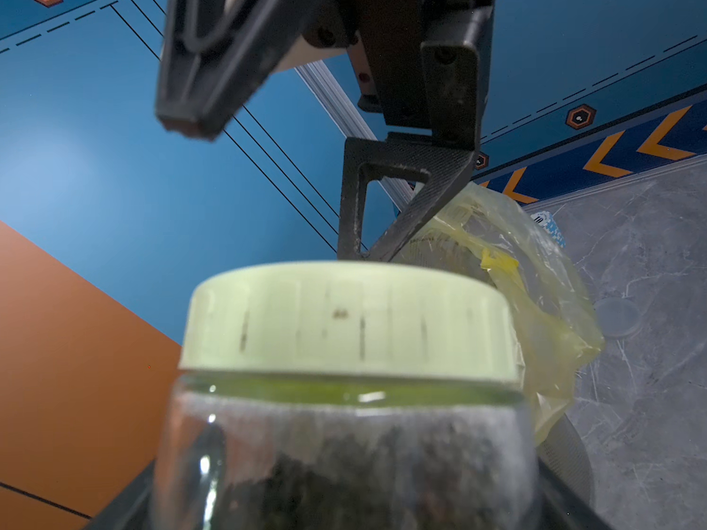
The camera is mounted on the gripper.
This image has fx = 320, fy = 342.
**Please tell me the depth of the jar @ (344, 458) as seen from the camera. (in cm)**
About 4.4 centimetres.

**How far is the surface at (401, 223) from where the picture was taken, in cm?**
The depth is 14.5 centimetres.

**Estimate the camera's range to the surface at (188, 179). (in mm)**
I'd estimate 519 millimetres.

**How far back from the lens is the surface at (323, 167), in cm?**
I'd estimate 72.8 centimetres.

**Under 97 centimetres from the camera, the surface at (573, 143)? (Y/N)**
Y.

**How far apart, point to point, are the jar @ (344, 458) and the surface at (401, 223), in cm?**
approx 11.2 centimetres

